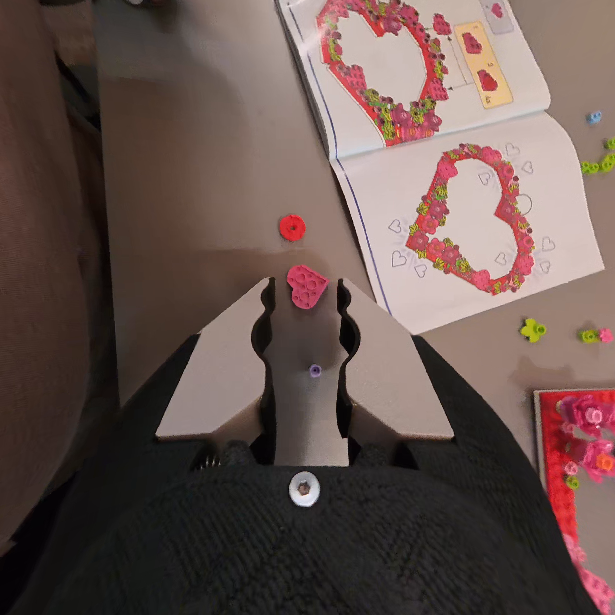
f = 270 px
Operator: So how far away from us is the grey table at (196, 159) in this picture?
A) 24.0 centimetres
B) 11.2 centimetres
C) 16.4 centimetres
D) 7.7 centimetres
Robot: C)
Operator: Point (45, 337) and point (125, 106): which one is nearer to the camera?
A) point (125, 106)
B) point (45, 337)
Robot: B)
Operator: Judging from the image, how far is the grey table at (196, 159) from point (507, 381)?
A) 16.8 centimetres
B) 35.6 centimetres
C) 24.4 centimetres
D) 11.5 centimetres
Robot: C)
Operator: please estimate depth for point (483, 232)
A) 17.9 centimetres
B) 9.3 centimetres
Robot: A)
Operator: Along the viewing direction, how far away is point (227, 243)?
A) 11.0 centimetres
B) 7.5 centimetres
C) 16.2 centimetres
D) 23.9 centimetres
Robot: C)
